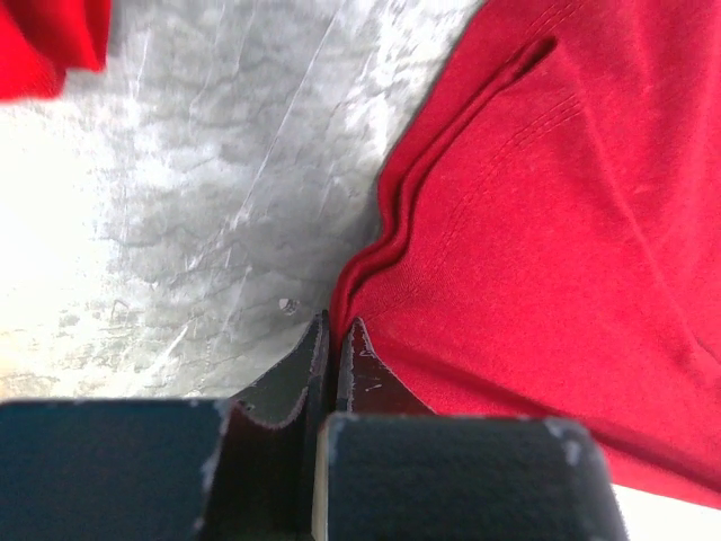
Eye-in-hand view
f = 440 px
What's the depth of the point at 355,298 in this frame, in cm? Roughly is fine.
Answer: 15cm.
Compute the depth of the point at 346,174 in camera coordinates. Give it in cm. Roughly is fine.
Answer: 14cm.
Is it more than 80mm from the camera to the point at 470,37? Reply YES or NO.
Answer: YES.
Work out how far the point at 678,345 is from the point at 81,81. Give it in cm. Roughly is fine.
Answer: 27cm.
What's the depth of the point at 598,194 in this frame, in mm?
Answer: 166mm.
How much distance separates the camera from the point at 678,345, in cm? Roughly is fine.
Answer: 22cm.
